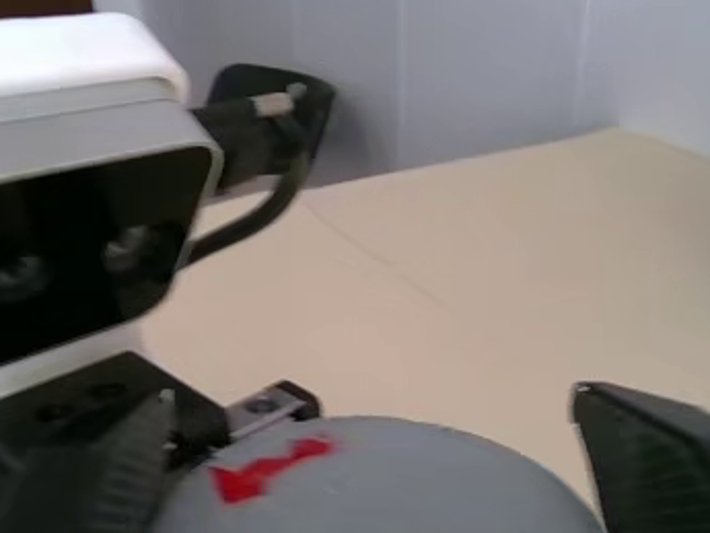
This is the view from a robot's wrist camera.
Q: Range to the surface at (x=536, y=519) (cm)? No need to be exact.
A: 9 cm
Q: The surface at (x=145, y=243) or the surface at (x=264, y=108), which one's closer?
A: the surface at (x=145, y=243)
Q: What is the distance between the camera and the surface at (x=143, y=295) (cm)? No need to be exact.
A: 14 cm
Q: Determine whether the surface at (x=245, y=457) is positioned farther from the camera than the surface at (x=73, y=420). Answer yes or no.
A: no
